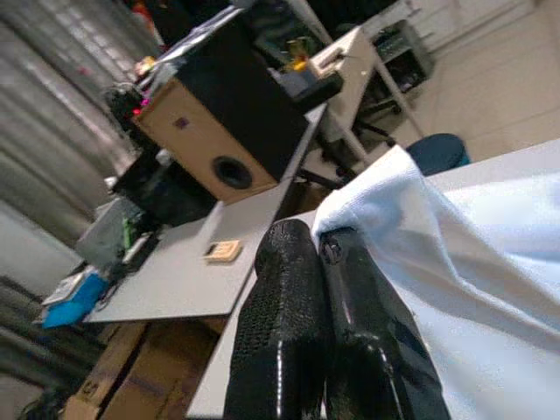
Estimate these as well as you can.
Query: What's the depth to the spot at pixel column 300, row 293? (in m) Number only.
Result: 0.063
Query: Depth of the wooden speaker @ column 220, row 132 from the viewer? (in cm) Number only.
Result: 81.3
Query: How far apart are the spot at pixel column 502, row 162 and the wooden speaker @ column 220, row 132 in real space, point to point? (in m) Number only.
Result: 0.568
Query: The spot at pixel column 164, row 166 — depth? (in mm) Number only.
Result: 995
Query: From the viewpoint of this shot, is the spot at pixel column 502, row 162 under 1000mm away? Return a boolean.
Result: True
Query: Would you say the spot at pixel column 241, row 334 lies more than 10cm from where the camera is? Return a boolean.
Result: False
